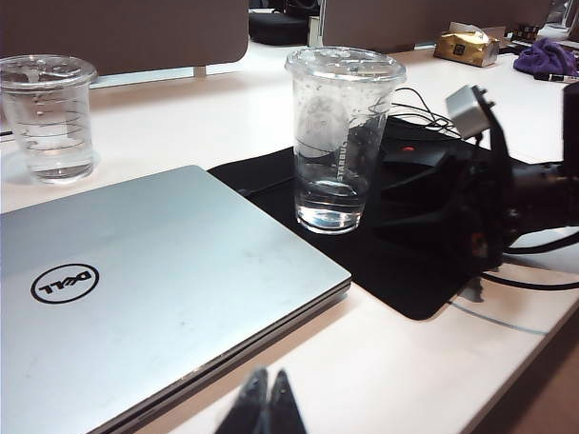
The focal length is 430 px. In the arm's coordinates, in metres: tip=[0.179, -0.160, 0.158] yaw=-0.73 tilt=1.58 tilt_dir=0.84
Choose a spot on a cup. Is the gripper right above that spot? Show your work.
Cup: pixel (344, 87)
Where the gripper would land: below the picture
Gap right in the picture ≈ 0.027 m
Gap up in the picture ≈ 0.244 m
Picture right, in the arm's axes = (cos(yaw), sin(yaw)) = (cos(-0.73), sin(-0.73)) = (0.745, -0.667)
Picture up, in the arm's axes = (-sin(yaw), cos(yaw)) = (0.667, 0.745)
Move = gap right · picture right + gap up · picture up = 0.027 · (0.745, -0.667) + 0.244 · (0.667, 0.745) = (0.183, 0.164) m
New position = tip + move = (0.179, -0.160) + (0.183, 0.164) = (0.362, 0.004) m
Distance to move = √(0.183² + 0.164²) = 0.246 m
Lined up (within 0.02 m)? 0.246 ≥ 0.02, so no
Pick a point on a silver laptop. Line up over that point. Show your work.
Silver laptop: pixel (143, 285)
Where the gripper would land: below the picture
Gap right in the picture ≈ -0.104 m
Gap up in the picture ≈ 0.169 m
Picture right, in the arm's axes = (cos(yaw), sin(yaw)) = (cos(-0.73), sin(-0.73)) = (0.745, -0.667)
Picture up, in the arm's axes = (-sin(yaw), cos(yaw)) = (0.667, 0.745)
Move = gap right · picture right + gap up · picture up = -0.104 · (0.745, -0.667) + 0.169 · (0.667, 0.745) = (0.035, 0.195) m
New position = tip + move = (0.179, -0.160) + (0.035, 0.195) = (0.214, 0.035) m
Distance to move = √(0.035² + 0.195²) = 0.198 m
Lined up before moving (within 0.02 m)? 0.198 ≥ 0.02, so no
